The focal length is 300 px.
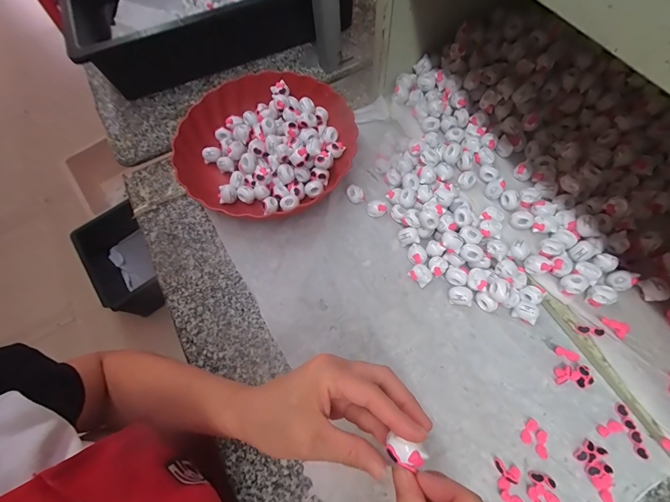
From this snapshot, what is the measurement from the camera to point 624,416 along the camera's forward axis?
29.6 centimetres

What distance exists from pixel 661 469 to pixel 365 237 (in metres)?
0.379

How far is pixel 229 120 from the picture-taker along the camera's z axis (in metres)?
0.458

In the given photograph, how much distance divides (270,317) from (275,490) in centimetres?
17.3

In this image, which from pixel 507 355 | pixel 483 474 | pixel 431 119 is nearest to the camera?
pixel 483 474

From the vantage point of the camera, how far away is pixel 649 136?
0.371 meters

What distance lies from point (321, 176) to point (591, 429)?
419 mm

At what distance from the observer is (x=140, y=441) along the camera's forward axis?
236mm

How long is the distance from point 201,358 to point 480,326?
327 millimetres

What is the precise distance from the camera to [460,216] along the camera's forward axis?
0.355m

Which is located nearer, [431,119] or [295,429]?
[295,429]

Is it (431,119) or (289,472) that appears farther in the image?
(431,119)

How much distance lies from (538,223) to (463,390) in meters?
0.216

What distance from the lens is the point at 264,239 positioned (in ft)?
1.315

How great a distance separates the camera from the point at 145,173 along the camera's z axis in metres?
0.458

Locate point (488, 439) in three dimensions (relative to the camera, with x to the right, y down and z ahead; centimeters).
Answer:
(15.9, 19.5, 30.0)

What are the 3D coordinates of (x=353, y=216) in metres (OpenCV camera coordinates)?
(0.025, -0.047, 0.404)

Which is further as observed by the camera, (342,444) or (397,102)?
(397,102)

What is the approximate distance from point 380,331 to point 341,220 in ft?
0.504

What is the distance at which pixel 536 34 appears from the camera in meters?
0.387

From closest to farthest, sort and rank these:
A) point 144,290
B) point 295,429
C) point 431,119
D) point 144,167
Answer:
point 295,429
point 431,119
point 144,167
point 144,290

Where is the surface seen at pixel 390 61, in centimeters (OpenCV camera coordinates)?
(7.8, -26.6, 41.6)

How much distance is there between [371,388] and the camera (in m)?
0.203
